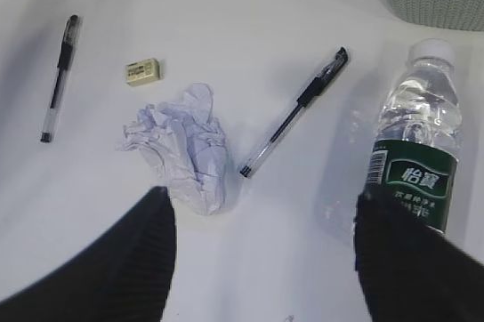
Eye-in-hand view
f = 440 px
Which side edge, left or right, would the bottle at (417, 140) leave the frame through if it took the longest horizontal path out?
Answer: left
In image pixels, stepping by dx = x of the yellow eraser minus x of the bottle at (417, 140) moves you which way, right or left?
Answer: left
If the photo is cropped starting at the upper edge, would the bottle at (417, 140) be removed before the yellow eraser?
Answer: no
A scanner reads this picture one horizontal line at a time, beginning with the bottom line. Which of the yellow eraser or the bottle at (417, 140) does it reach first?
Answer: the bottle
